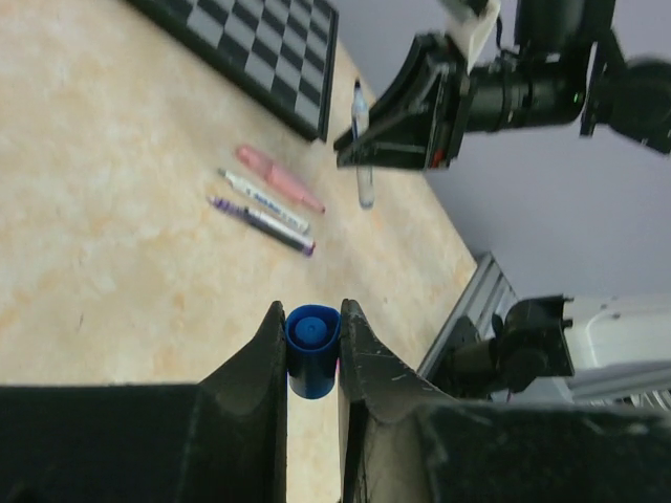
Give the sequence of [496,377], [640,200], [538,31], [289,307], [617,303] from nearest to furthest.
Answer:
[538,31], [289,307], [617,303], [496,377], [640,200]

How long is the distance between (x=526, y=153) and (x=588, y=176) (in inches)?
3.77

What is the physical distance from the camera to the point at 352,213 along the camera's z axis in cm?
55.8

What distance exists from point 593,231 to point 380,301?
419mm

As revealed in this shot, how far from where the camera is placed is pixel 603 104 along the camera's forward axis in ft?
1.164

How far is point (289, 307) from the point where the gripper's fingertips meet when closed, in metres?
0.273

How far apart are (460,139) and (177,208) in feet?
0.794

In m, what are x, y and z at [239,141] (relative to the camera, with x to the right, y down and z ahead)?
(-0.099, -0.112, 0.461)

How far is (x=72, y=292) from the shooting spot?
284mm

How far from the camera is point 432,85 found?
1.153ft

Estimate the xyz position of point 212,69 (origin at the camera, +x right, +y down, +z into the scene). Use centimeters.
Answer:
(-13.1, -19.2, 47.3)

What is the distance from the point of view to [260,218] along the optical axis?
16.74 inches

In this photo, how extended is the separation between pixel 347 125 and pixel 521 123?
0.986ft

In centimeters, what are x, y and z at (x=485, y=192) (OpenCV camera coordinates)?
(25.4, -10.1, 77.8)

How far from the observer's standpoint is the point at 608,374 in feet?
2.672

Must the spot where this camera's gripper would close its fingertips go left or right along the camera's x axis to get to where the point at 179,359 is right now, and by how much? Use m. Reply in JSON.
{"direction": "left", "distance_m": 0.106}

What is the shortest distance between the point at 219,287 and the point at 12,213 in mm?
153

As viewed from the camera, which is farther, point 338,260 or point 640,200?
point 640,200

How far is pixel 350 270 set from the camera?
50.9 centimetres

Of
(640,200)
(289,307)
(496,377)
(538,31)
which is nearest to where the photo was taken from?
(538,31)

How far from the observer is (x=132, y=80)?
38.8cm

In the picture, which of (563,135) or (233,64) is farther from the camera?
(563,135)

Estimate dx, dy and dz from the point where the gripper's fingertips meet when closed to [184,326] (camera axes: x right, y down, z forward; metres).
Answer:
(-0.107, 0.036, 0.183)

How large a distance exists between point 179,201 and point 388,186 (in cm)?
35.2

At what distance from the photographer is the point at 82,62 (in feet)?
1.176

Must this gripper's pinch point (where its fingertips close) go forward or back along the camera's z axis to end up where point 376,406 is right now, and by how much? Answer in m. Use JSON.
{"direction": "back", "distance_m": 0.080}

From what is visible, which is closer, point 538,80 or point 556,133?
point 538,80
